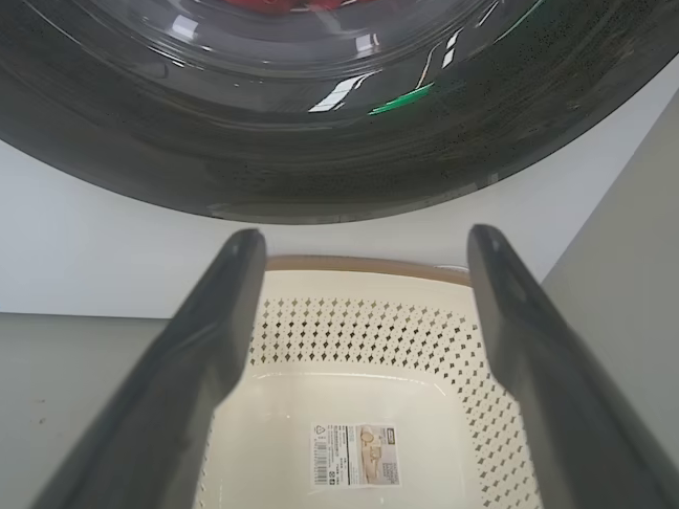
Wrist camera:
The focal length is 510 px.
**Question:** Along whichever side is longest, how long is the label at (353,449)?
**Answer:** 0.084 m

